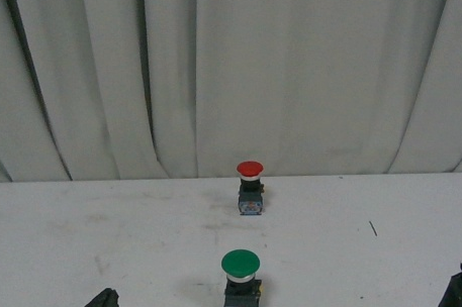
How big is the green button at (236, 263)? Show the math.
Actual size: about 3.7 cm
Edge pixels: (221, 263), (259, 263)
Apparent size = 259 - 221 = 38 px
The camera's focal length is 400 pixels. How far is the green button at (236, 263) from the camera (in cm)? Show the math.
Depth = focal length * actual size / apparent size = 400 * 3.7 / 38 = 38.9 cm
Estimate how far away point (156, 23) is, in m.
0.548
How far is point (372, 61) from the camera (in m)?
0.577
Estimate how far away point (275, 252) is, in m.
0.526
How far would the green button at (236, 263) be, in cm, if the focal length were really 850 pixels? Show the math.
Depth = focal length * actual size / apparent size = 850 * 3.7 / 38 = 82.8 cm
